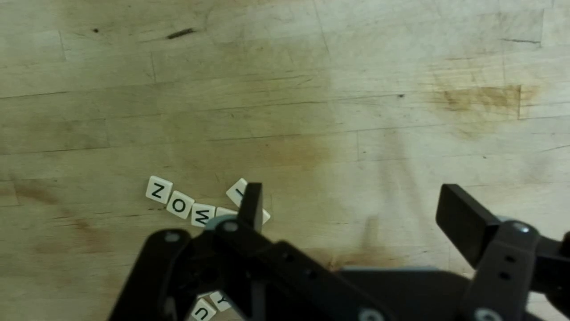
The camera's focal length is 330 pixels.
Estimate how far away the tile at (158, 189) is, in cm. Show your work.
Physical size ≈ 1.9 cm
Opposite edges: (147, 185), (170, 193)
Size in pixels = √((170 - 147)² + (193 - 185)²) = 24 px
Depth = focal length × physical size / size in pixels = 330 × 1.9 / 24 = 26.1 cm
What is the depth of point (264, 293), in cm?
9.8
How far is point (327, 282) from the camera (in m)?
0.081
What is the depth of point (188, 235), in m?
0.111
